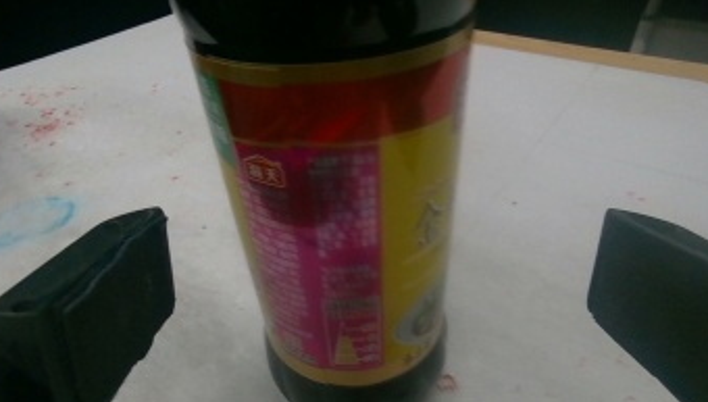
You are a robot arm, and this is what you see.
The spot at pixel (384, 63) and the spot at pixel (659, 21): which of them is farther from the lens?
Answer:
the spot at pixel (659, 21)
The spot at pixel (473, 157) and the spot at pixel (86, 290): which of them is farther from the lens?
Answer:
the spot at pixel (473, 157)
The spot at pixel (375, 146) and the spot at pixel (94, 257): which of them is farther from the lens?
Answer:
the spot at pixel (375, 146)
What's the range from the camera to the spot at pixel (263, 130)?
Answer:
about 9 cm
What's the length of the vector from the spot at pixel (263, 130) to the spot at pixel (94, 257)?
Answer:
about 4 cm
